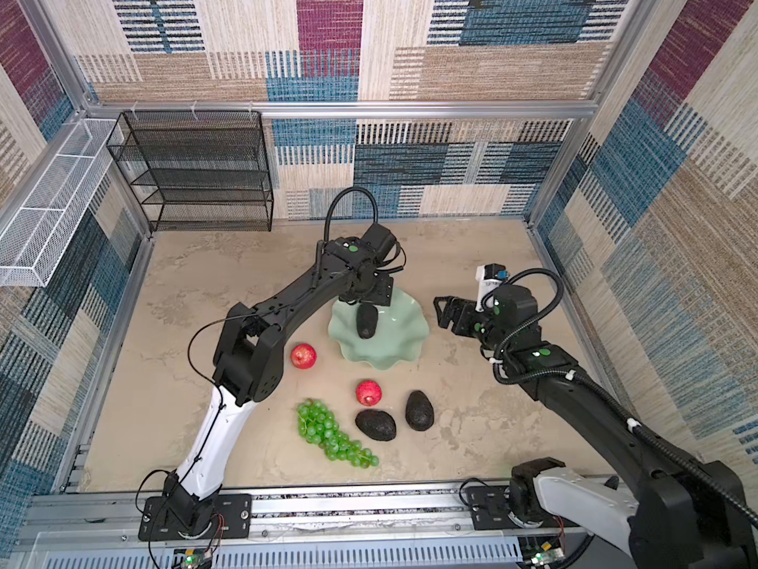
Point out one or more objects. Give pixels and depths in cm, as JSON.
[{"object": "red fake apple", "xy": [369, 393], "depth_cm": 84.7}, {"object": "green fake grape bunch", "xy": [317, 425], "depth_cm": 81.2}]
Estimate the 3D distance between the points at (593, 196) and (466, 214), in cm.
35.0
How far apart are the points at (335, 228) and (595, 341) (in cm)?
74.1
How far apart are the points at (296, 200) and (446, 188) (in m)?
0.444
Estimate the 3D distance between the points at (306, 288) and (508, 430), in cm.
56.8
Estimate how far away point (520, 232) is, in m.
1.210
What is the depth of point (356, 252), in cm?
69.5
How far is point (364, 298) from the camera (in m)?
0.823
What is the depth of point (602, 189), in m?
0.964
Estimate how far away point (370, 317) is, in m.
0.979
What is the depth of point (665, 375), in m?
0.799
